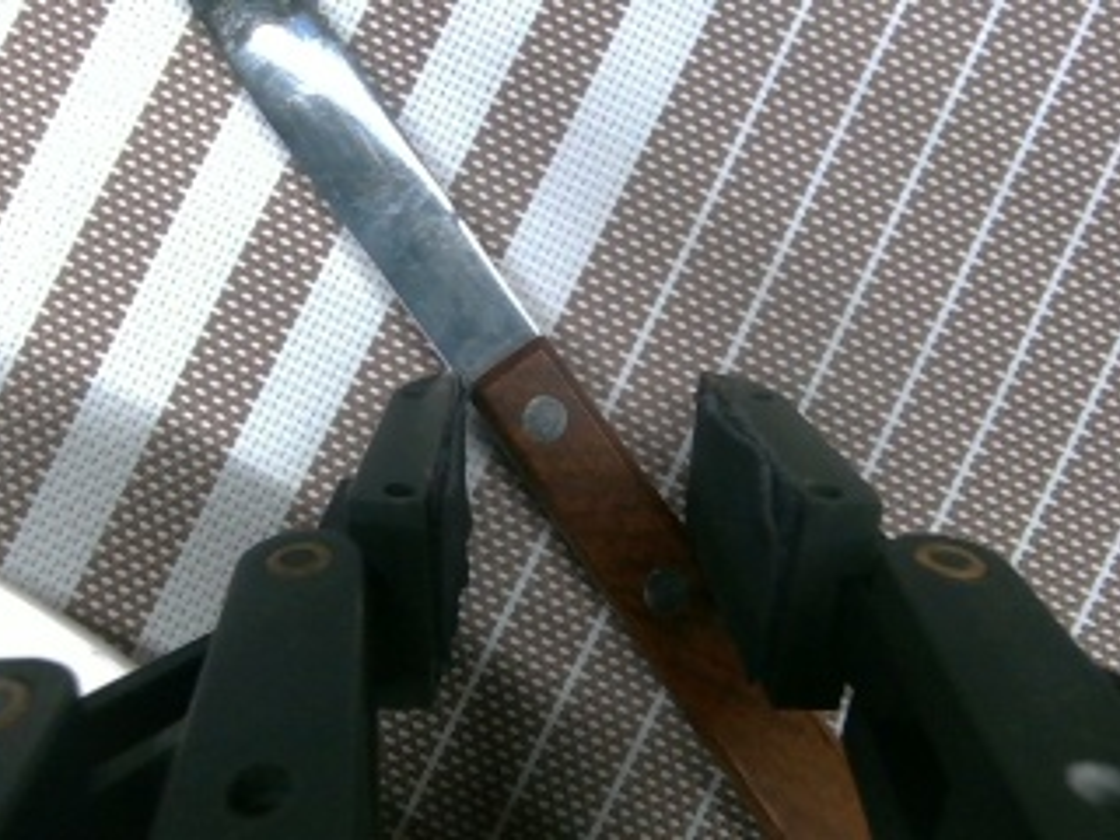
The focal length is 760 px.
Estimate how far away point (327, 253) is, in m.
0.11
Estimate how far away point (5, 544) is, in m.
0.11
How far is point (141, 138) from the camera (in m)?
0.11
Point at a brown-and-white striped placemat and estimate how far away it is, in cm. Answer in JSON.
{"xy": [901, 204], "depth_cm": 11.1}
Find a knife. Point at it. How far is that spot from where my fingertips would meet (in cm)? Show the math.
Where the fingertips would meet: pixel (580, 464), depth ≈ 11.2 cm
Knife: pixel (775, 747), depth ≈ 9.0 cm
Ahead = object depth − fingertip depth = 9.0 − 11.2 = -2.2 cm
Right of the fingertips ≈ 2.2 cm
Down from the fingertips ≈ 3.3 cm
Distance = √(ahead² + right² + down²) = √((-2.2)² + 2.2² + 3.3²) = 4.5 cm
